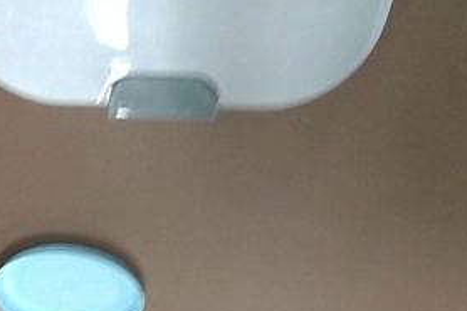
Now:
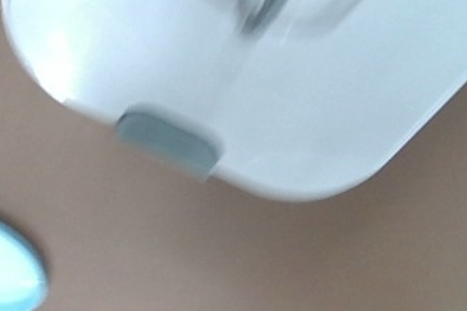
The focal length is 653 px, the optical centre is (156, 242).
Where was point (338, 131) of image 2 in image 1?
[319, 12]
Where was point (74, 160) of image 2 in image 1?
[113, 158]
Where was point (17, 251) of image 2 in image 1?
[101, 265]
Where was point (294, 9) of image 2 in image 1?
out of view
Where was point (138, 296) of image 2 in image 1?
[232, 263]
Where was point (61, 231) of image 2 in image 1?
[133, 230]
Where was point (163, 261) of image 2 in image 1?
[240, 220]
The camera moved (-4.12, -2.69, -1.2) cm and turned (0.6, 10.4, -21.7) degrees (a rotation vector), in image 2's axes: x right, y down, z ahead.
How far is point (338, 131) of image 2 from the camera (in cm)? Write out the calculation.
In image 1: (319, 12)
Lens distortion: small
With the camera's turn undone = (319, 12) rotated by (-0.6, -10.4, 21.7) degrees = (268, 80)
Disparity in x = 268 - 338 = -70 px
Pixels from centre = 268 - 156 = 112 px
Depth = (focal length · move right - pixels from centre · move ahead) / disparity = (653 · (-4.12) - 112 · (-1.2)) / (-70) = (-2690.36 - (-134.4)) / (-70) = -2555.96 / (-70) = 36.5 cm
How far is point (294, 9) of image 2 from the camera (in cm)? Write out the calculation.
In image 1: out of view, so can't triangulate
Estimated depth ≈ 32.3 cm
